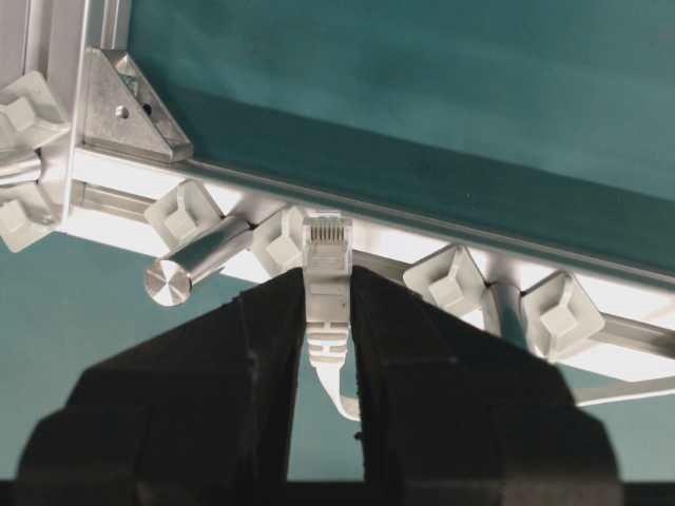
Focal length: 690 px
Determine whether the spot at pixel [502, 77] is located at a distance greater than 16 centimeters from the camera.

yes

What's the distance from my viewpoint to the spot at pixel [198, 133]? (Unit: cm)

23.9

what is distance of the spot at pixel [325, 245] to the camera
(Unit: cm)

15.4

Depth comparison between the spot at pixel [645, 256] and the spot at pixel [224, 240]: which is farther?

spot at pixel [645, 256]

